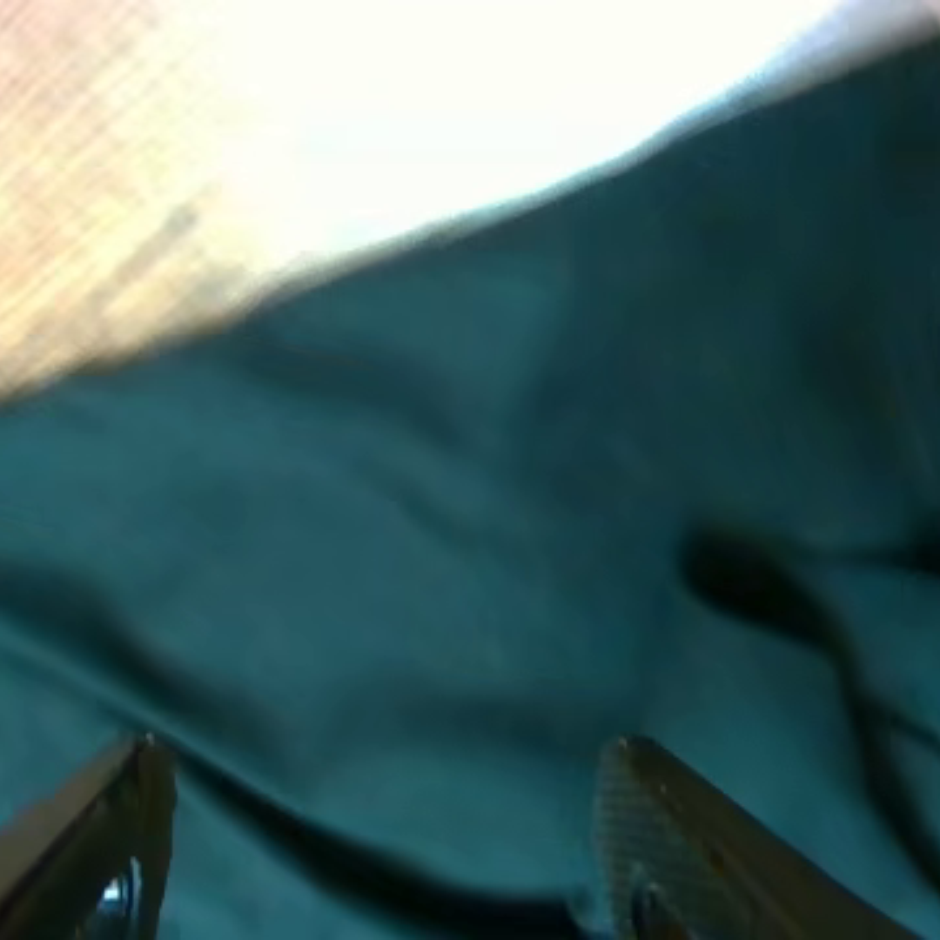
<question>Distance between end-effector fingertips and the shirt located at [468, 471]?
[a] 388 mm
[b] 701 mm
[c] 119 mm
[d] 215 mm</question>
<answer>[c] 119 mm</answer>
